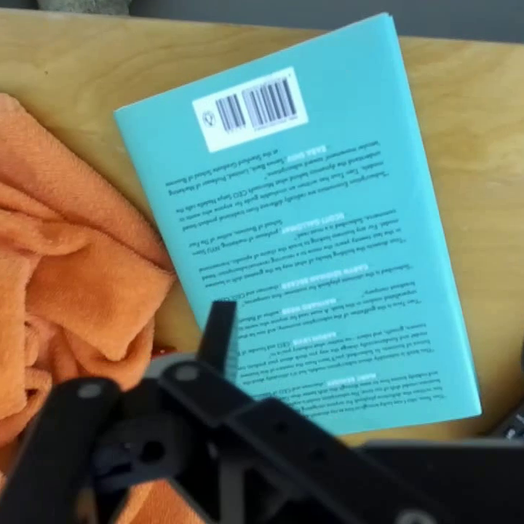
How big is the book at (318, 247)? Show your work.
True span ≈ 23.4 cm
Edges: (251, 62), (383, 428)
Apparent span = √((383 − 251)² + (428 − 62)²) = 389 px
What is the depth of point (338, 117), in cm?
27.7
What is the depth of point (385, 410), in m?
0.336
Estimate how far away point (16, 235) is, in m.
0.321
